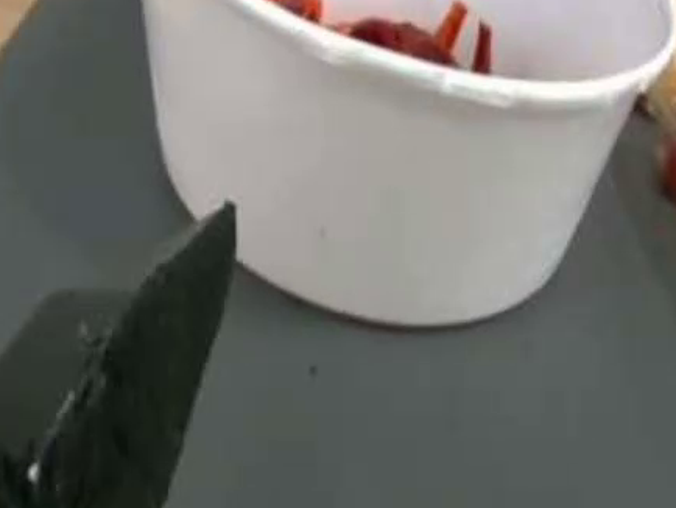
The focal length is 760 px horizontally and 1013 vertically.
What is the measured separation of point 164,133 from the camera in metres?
0.30

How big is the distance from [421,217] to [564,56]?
13.4 cm

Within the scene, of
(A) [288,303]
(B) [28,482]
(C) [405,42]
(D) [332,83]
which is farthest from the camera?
(C) [405,42]

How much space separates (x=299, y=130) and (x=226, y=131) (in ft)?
0.10

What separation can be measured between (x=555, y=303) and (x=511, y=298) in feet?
0.10

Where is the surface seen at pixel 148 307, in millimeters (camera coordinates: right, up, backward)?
(-24, -5, -104)

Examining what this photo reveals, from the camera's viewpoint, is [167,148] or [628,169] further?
[628,169]

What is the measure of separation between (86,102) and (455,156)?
0.19 meters

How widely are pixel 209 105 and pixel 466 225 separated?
0.09 m

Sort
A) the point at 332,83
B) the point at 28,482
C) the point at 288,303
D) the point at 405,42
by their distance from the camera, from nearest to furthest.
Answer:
the point at 28,482
the point at 332,83
the point at 288,303
the point at 405,42

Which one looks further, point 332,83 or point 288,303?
point 288,303

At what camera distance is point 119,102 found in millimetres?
360

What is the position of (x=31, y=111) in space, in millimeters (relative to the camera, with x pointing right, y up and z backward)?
(-126, 45, -345)

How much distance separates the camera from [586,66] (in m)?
0.34

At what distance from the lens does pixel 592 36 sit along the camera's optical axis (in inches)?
13.29

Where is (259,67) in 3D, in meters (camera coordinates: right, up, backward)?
(-0.023, 0.043, -0.240)

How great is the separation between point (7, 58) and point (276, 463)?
8.29 inches

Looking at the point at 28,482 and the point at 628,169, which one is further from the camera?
the point at 628,169

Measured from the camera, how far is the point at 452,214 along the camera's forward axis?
0.26 m

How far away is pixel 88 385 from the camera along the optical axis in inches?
3.53

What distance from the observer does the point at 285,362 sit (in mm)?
273

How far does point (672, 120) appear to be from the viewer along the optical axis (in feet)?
1.30

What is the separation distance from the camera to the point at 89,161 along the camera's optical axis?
32.9 centimetres
